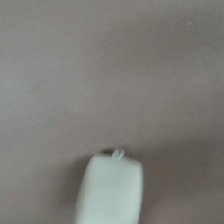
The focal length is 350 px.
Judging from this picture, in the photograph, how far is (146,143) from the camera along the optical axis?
232 mm

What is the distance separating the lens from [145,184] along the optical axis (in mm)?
235

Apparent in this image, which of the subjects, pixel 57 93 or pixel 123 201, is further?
pixel 57 93

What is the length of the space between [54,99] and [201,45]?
101 millimetres

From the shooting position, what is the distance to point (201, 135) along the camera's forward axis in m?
0.23

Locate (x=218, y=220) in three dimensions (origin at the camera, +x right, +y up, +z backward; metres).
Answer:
(0.075, -0.077, -0.237)

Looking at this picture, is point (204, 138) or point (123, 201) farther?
point (204, 138)

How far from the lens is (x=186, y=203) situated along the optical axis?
23.6cm

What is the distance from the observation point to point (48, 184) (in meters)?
0.24

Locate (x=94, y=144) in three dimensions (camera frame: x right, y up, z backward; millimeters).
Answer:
(-11, -22, -233)

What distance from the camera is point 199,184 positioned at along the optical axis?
234 millimetres

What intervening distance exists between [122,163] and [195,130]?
5.5 centimetres

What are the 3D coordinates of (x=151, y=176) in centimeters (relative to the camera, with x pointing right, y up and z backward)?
(2.7, -4.4, -23.4)

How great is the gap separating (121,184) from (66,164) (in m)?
0.04

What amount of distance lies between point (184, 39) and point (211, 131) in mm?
63

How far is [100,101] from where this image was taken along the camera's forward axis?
0.23 meters

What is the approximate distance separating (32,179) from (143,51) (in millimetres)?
112

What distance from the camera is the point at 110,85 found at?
0.23m

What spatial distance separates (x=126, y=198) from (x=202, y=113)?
7.6 cm

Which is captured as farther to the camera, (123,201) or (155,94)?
(155,94)

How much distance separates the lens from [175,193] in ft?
0.77
